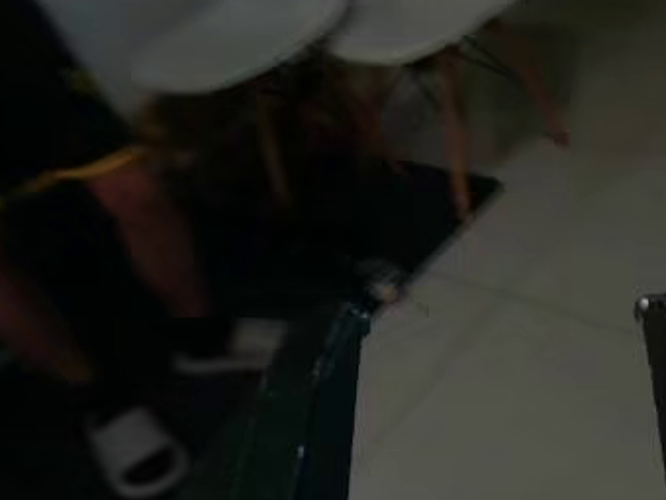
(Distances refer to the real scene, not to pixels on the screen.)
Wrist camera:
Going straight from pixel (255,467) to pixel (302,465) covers 0.4 centimeters.
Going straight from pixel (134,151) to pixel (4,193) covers 16.2 centimeters.
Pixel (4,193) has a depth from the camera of 106.3 centimeters.
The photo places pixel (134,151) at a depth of 109.8 centimeters.
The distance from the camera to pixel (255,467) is 7.7 centimeters.
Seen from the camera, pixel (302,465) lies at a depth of 7.7 centimeters.
